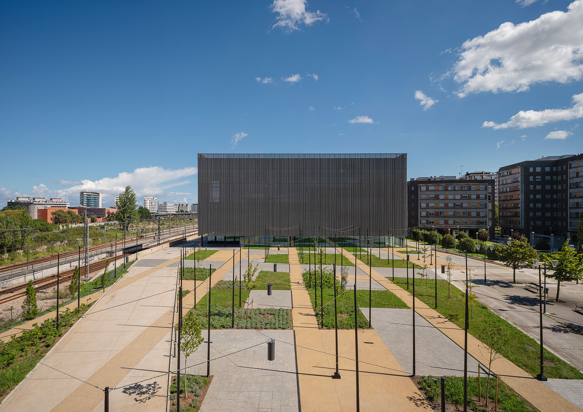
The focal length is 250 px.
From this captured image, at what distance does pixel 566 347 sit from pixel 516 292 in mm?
10893

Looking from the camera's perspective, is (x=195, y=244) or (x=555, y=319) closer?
(x=555, y=319)

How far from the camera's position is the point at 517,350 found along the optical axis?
12812mm

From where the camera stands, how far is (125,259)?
3027 cm

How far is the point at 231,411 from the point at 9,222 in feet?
194

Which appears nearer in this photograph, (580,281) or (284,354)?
(284,354)

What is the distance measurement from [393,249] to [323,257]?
20.0m

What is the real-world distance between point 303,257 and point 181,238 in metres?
29.9

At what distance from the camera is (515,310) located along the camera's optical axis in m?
18.2

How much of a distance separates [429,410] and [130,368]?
11635 mm

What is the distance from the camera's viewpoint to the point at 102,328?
456 inches

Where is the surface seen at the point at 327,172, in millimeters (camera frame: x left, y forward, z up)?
(-6806, 47062, 6219)

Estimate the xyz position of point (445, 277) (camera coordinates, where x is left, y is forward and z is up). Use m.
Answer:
(-16.84, 27.47, -7.77)

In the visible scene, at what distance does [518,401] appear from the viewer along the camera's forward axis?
9.34 meters

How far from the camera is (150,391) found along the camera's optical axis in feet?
29.6

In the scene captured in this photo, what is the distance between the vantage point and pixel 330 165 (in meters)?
47.1

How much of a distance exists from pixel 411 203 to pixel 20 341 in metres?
75.9

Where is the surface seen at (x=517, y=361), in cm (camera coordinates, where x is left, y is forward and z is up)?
(-1072, 1193, -739)

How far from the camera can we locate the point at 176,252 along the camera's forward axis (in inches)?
1574

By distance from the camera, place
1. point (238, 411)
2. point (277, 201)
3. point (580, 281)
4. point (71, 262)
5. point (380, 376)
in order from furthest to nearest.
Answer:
1. point (277, 201)
2. point (71, 262)
3. point (580, 281)
4. point (380, 376)
5. point (238, 411)

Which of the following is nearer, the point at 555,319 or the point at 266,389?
the point at 266,389

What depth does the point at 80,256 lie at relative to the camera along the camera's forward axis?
3569cm

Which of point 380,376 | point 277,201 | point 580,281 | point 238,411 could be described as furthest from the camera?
point 277,201
